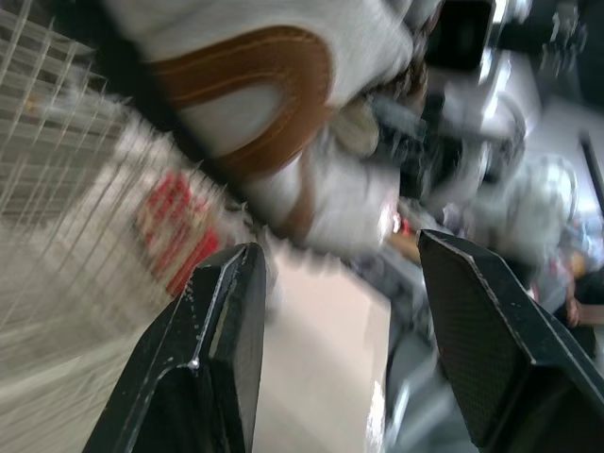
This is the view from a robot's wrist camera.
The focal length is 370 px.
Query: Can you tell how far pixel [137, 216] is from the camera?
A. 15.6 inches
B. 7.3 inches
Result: A. 15.6 inches
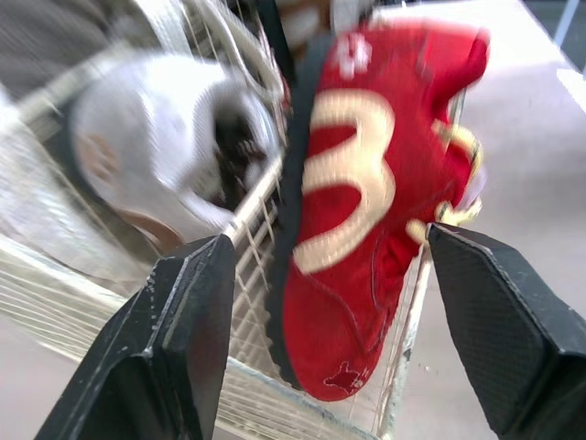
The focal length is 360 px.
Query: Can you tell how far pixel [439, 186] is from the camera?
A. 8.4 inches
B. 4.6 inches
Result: B. 4.6 inches
